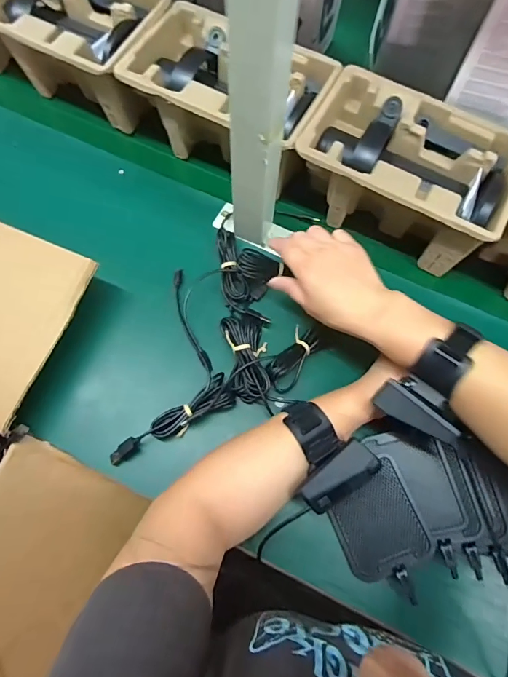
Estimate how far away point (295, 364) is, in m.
0.435
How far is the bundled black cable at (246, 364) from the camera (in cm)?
43.7
